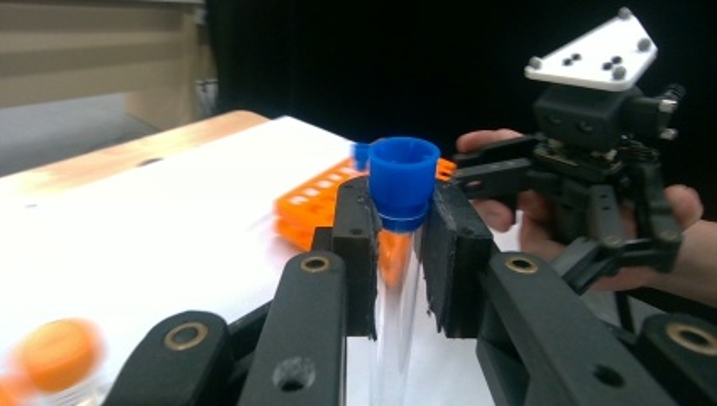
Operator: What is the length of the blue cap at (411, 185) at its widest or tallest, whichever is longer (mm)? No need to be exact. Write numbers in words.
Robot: Twenty-five millimetres
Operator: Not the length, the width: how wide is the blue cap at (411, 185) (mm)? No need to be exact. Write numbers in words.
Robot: Seventeen millimetres
